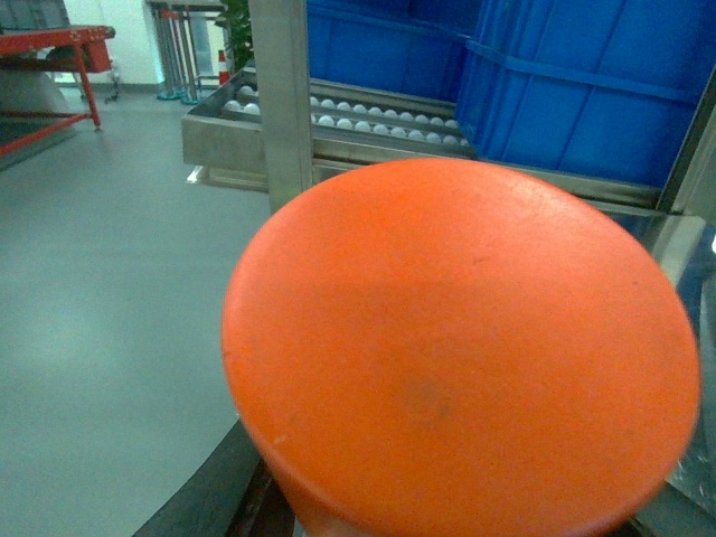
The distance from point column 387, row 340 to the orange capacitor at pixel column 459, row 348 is 10 mm.
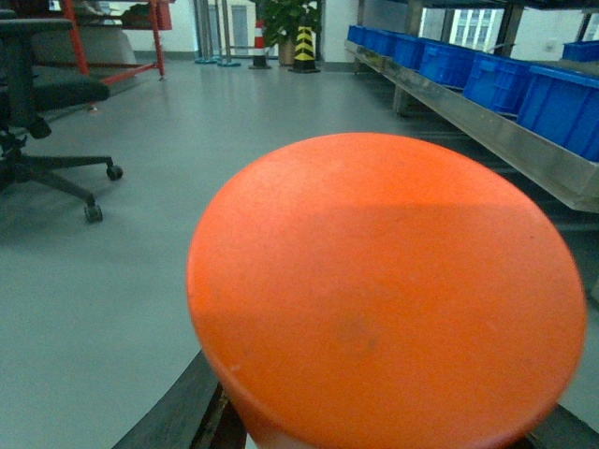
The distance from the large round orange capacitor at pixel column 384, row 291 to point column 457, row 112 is 1505 mm.
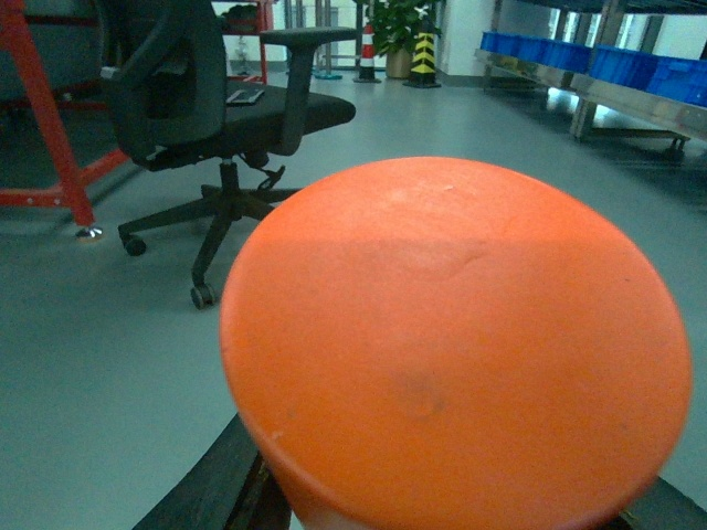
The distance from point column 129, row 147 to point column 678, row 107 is 1857 mm.
